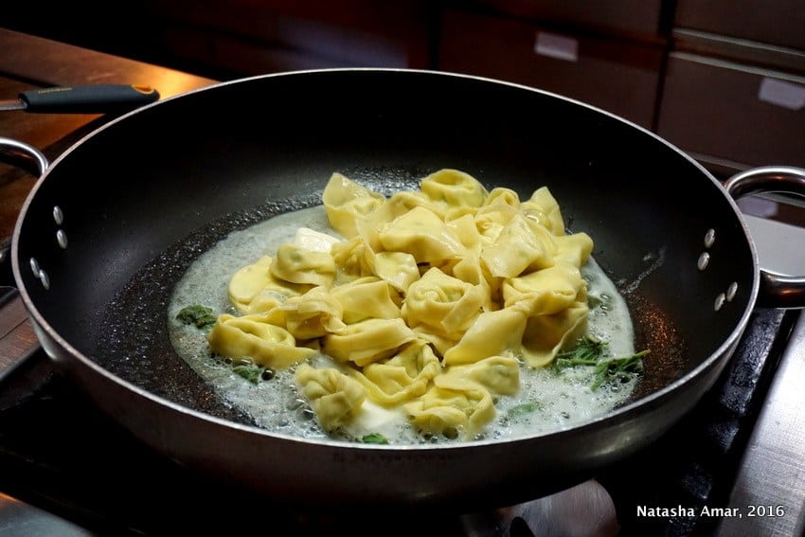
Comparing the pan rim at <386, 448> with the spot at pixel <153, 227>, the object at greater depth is the spot at pixel <153, 227>.
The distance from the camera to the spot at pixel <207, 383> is 653 millimeters.
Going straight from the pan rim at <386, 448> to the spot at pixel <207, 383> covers 178 millimeters.
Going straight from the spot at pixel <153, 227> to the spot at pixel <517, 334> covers 230 millimeters.
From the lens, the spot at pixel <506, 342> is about 669 millimeters away.
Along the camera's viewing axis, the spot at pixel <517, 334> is 674 millimeters out.
